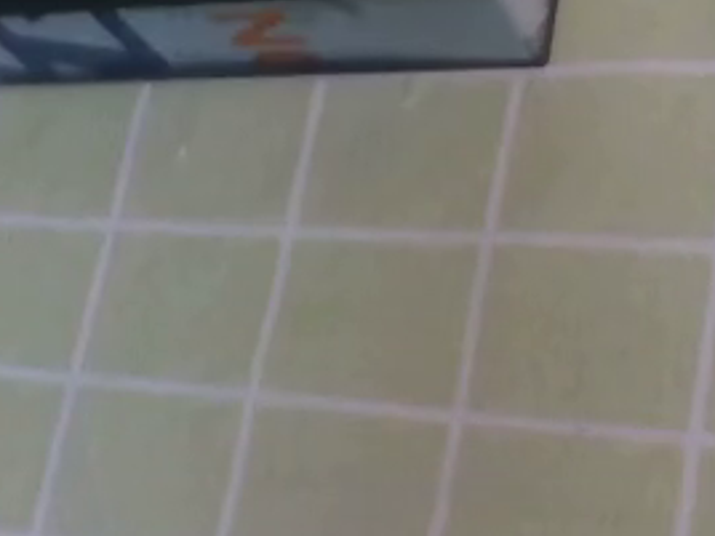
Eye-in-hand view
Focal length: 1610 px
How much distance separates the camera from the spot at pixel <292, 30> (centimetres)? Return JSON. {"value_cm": 37.1}
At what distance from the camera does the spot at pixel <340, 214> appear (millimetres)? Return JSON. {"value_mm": 373}
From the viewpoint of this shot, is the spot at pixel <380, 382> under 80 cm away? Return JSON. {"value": true}
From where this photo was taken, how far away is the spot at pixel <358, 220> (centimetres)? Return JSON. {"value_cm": 37.1}
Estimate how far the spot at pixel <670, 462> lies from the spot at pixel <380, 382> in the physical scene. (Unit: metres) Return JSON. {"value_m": 0.066}
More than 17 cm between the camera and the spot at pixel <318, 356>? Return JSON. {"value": true}
